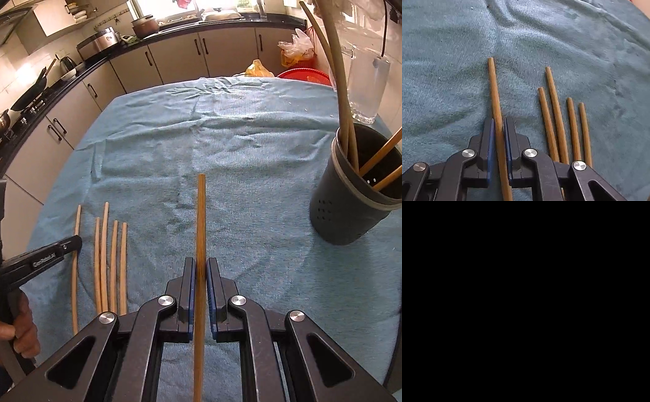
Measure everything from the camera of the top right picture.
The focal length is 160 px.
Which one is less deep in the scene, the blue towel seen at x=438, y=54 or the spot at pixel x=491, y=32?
blue towel seen at x=438, y=54

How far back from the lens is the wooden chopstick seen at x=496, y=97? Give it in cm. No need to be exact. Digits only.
13

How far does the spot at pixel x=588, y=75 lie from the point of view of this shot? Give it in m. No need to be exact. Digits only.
0.18

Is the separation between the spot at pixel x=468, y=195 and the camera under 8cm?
No.

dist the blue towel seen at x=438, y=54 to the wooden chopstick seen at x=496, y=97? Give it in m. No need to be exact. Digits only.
0.07

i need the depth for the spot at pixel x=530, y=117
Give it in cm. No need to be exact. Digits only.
14

